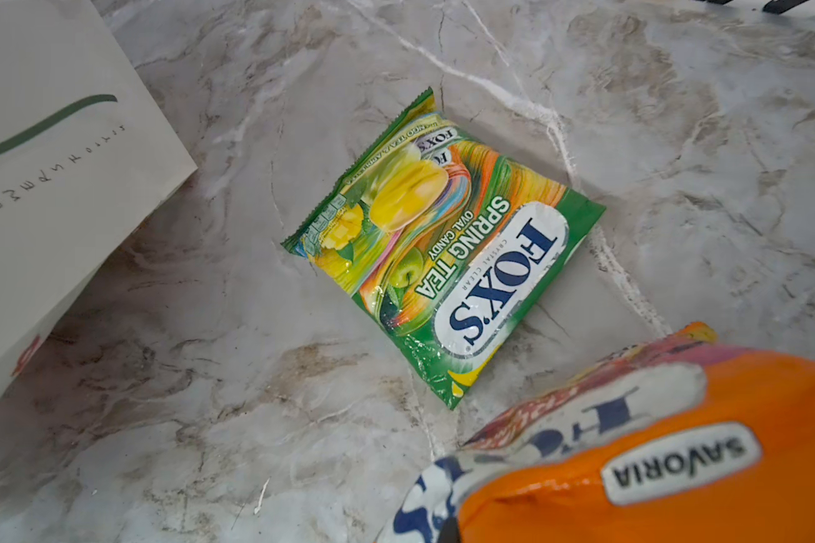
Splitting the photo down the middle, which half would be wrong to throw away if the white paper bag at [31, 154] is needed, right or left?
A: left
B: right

A

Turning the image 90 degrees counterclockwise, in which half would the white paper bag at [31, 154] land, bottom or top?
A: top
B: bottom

B

